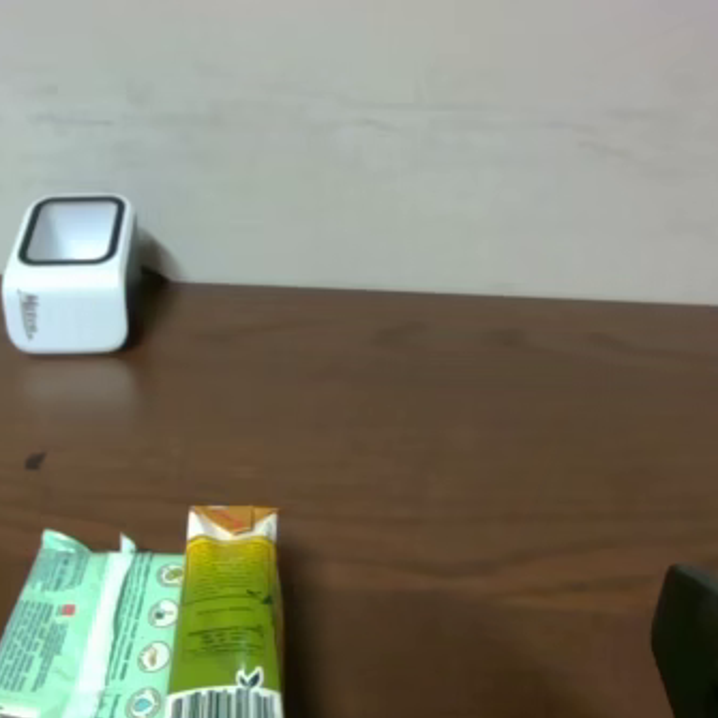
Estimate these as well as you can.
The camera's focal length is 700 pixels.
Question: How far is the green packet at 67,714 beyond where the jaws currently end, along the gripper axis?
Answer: roughly 9.9 cm

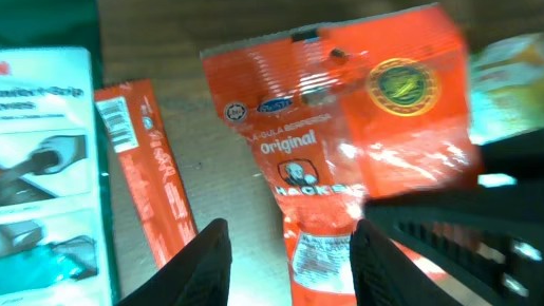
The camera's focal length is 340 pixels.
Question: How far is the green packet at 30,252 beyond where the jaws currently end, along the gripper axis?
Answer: roughly 6.1 cm

